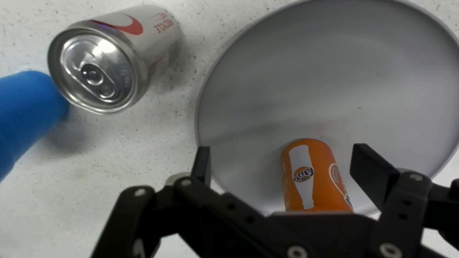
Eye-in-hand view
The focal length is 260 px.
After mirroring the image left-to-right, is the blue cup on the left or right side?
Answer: right
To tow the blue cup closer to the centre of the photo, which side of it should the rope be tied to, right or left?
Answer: right
